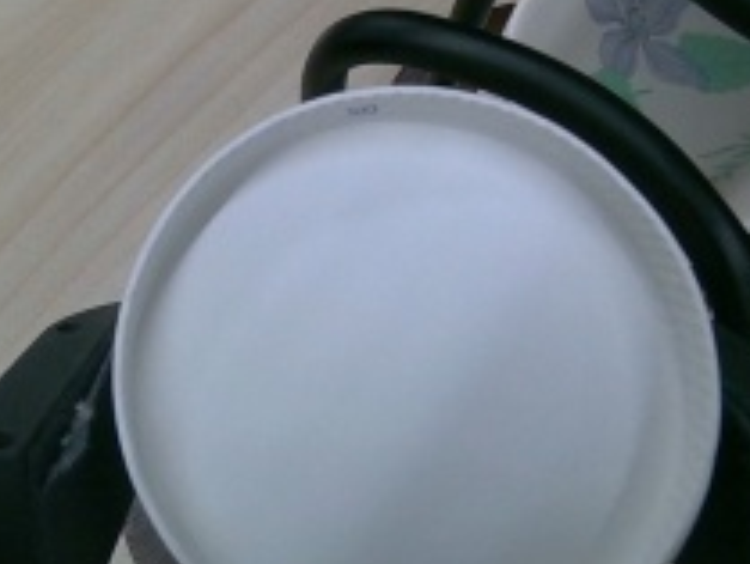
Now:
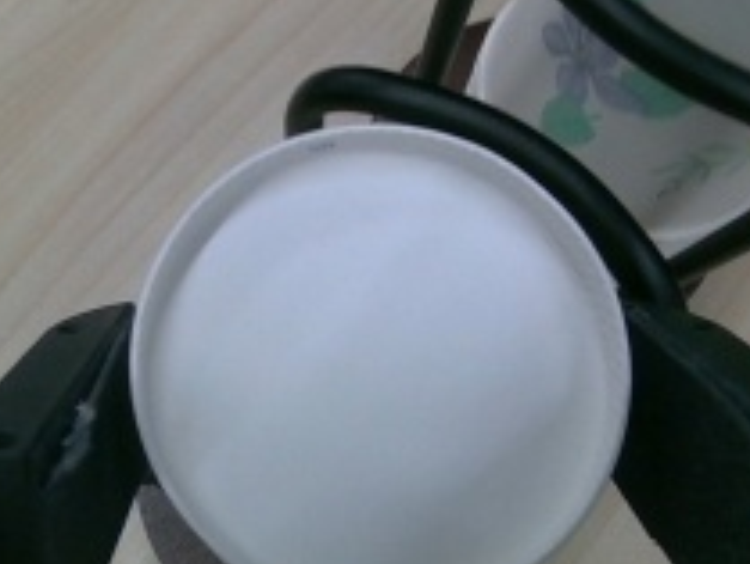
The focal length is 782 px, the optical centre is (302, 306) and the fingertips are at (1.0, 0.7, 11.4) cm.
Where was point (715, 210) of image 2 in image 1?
out of view
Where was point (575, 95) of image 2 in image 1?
[622, 67]
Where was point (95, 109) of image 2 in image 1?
[85, 86]
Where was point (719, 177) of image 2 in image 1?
out of view
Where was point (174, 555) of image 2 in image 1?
out of view
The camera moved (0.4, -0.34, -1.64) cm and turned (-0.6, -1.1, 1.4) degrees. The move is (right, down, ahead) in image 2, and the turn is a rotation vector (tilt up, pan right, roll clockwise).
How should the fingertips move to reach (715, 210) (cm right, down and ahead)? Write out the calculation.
In image 1: out of view, so can't triangulate
Depth ≈ 16.3 cm
Right of the camera = (x - centre x) × depth / focal length = (715 - 302) × 16.3 / 782 = 8.6 cm
Down from the camera = (y - centre y) × depth / focal length = (210 - 306) × 16.3 / 782 = -2.0 cm
Offset = (right, down, depth) - fingertips = (8.6, -2.0, 16.3) - (1.0, 0.7, 11.4) = (7.6, -2.7, 4.9) cm
Between the fingers? no
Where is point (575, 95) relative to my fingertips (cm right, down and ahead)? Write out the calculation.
In image 1: (622, 67)
Lens distortion: small
With the camera's turn undone = (622, 67) rotated by (0.6, 1.1, -1.4) degrees = (635, 48)
Parallax in x = 635 - 575 = 60 px
Pixels from centre = 635 - 302 = 333 px
Depth = (focal length × move right - pixels from centre × move ahead) / parallax = (782 × 0.4 - 333 × (-1.64)) / 60 = (312.8 - (-546.12)) / 60 = 858.92 / 60 = 14.3 cm
Right of the camera = (x - centre x) × depth / focal length = (575 - 302) × 14.3 / 782 = 5.0 cm
Down from the camera = (y - centre y) × depth / focal length = (95 - 306) × 14.3 / 782 = -3.9 cm
Offset = (right, down, depth) - fingertips = (5.0, -3.9, 14.3) - (1.0, 0.7, 11.4) = (4.0, -4.6, 2.9) cm
Between the fingers? no
